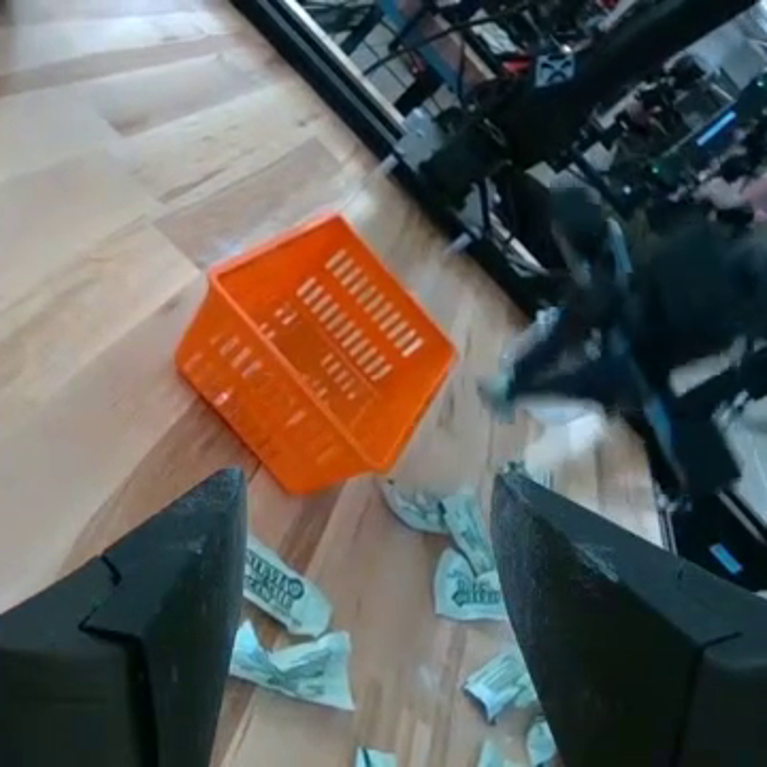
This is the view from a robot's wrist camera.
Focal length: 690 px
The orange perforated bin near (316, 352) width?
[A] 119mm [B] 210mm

A

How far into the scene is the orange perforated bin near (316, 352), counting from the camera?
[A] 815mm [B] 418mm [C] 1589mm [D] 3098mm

B

